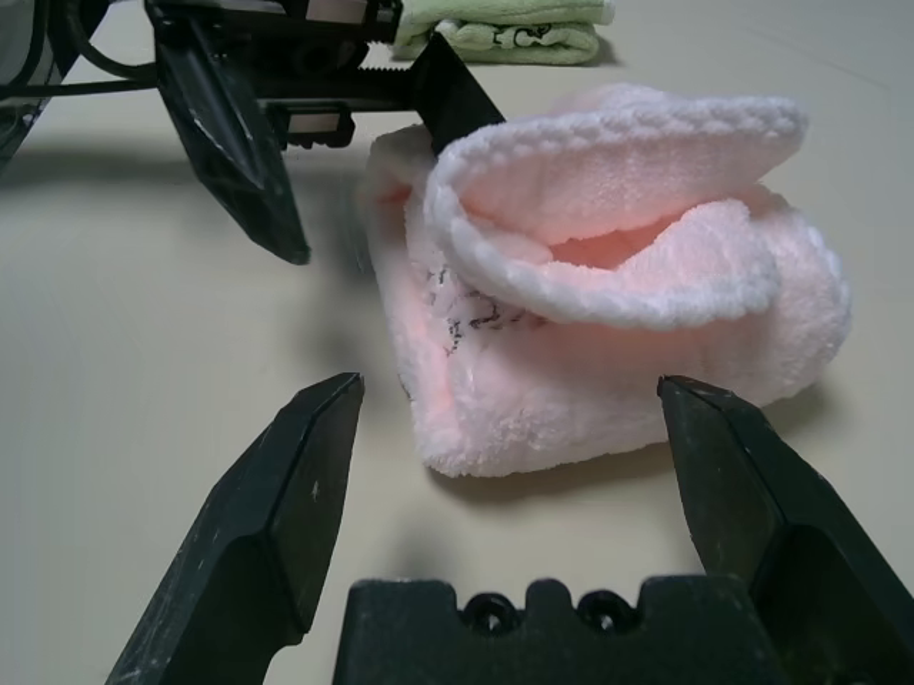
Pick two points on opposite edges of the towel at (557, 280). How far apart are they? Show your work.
Actual span ≈ 13.7 cm
Opposite edges: (387, 317), (813, 226)
Apparent span = sqrt((813 - 387)^2 + (317 - 226)^2) = 436 px
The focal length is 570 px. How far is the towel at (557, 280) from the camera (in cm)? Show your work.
Depth = focal length * actual span / apparent span = 570 * 13.7 / 436 = 17.9 cm
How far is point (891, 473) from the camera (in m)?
0.168
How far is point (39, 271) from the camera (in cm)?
23.3
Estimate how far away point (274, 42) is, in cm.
17.2
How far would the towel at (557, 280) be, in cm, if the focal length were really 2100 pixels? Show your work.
Depth = focal length * actual span / apparent span = 2100 * 13.7 / 436 = 66.0 cm
